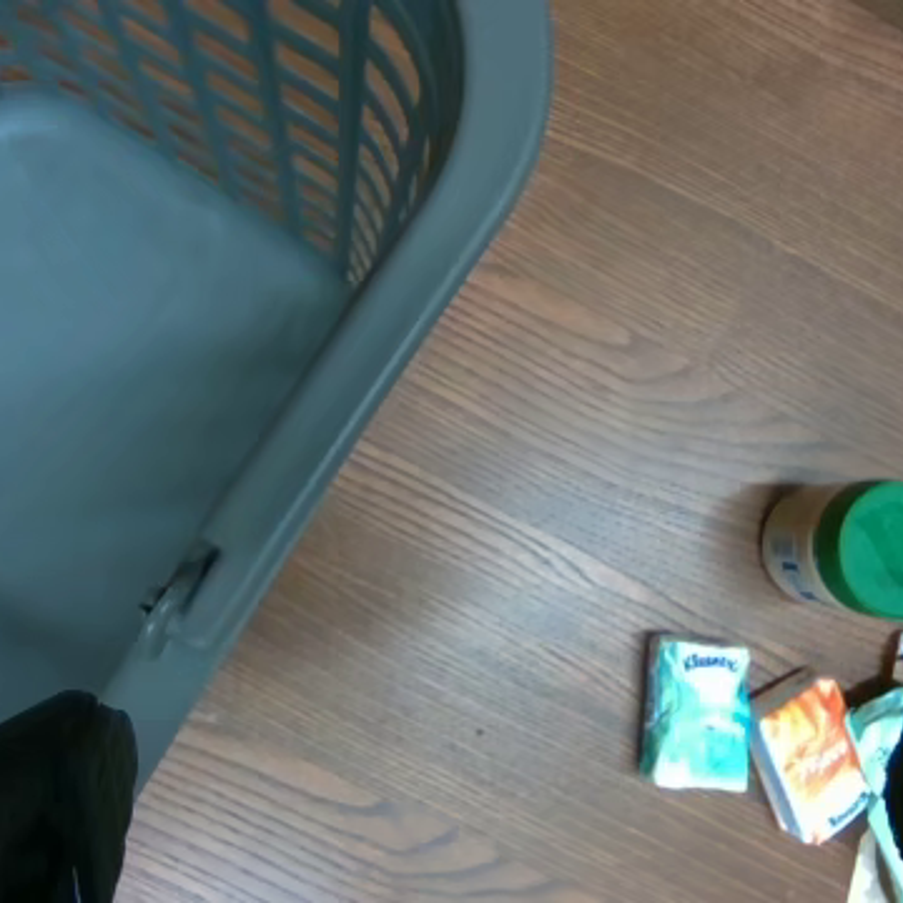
Input: If fog creeps into the image from the top edge, which of the green-lidded jar or the small teal packet located at (696, 701) is swallowed first?
Output: the green-lidded jar
Input: Hit the small teal packet located at (696, 701) from its left side, as seen in the image: would it move toward the picture's middle?
Output: no
Input: If the small teal packet located at (696, 701) and the green-lidded jar swapped places, which way would the green-lidded jar have to move across the image, left or right?
Output: left
Input: Ignoring the half of the frame that the green-lidded jar is in, which half remains to look at, left or right?
Output: left
